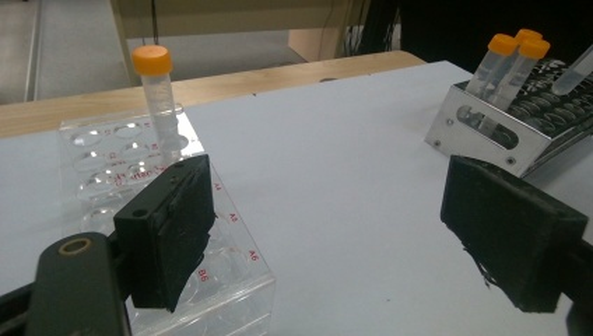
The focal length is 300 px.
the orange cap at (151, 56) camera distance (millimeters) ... 170
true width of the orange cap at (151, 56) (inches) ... 0.8
